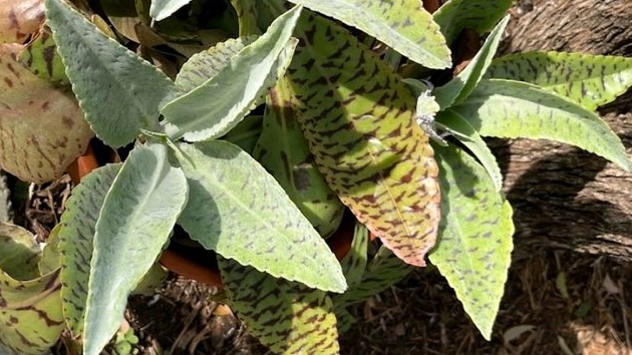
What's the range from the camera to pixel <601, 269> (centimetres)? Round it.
127 centimetres
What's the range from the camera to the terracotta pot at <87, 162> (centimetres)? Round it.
95 centimetres
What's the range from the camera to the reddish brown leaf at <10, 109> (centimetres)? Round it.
90 centimetres
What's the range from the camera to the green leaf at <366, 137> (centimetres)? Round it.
90 centimetres
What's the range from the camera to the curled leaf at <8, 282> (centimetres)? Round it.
88 centimetres
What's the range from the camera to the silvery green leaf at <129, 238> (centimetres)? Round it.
80 centimetres
